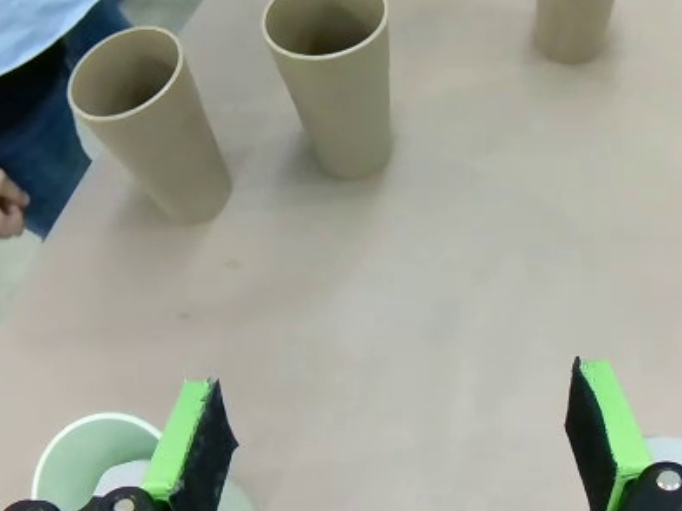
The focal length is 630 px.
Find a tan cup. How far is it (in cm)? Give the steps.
Position in the image: (148, 134)
Edges: (107, 148), (202, 110)
Span in the image = sqrt((202 - 107)**2 + (148 - 110)**2) = 102 px
Actual span ~ 7.5 cm
Distance = focal length * actual span / span in the image = 630 * 7.5 / 102 = 46.3 cm
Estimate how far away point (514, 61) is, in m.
0.584
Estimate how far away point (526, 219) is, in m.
0.495
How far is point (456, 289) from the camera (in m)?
0.474
